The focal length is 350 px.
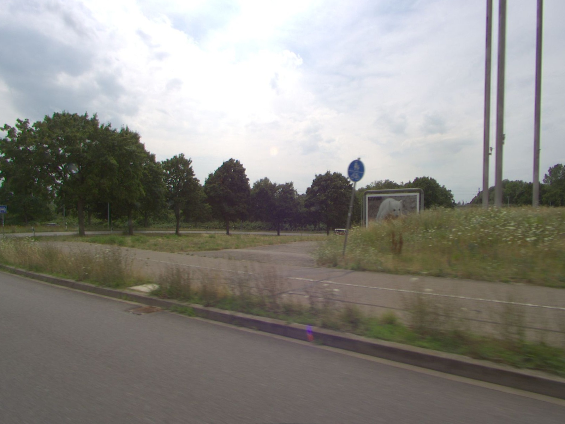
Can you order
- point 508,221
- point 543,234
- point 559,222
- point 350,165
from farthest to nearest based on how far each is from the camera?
point 508,221
point 559,222
point 543,234
point 350,165

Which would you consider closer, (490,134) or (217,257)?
(217,257)

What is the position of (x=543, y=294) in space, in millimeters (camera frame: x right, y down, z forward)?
(4488, 1362, 5873)

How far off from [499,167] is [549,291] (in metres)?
10.5

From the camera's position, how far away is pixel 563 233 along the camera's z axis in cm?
975

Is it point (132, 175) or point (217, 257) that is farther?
point (132, 175)

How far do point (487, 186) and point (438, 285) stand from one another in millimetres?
13972

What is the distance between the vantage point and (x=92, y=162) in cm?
3840

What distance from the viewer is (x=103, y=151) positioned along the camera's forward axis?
115ft

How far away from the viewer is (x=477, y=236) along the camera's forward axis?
37.1 ft

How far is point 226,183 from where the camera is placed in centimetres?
6288

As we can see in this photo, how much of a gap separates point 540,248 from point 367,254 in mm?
4809

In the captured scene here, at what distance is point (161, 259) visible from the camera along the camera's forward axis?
11.5 metres

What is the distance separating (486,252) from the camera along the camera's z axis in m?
9.02

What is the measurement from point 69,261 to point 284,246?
29.4ft

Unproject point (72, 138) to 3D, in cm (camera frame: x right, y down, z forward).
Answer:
(-1984, -666, 3317)

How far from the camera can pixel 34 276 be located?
31.1 ft

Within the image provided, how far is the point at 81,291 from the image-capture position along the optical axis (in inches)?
290

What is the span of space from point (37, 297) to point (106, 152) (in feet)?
105

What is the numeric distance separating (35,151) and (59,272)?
120 feet

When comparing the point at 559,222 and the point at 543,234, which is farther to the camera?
the point at 559,222

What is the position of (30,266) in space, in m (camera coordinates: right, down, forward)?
(-7.36, 1.53, 10.23)

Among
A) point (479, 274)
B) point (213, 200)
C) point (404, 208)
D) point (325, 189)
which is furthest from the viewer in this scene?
point (325, 189)
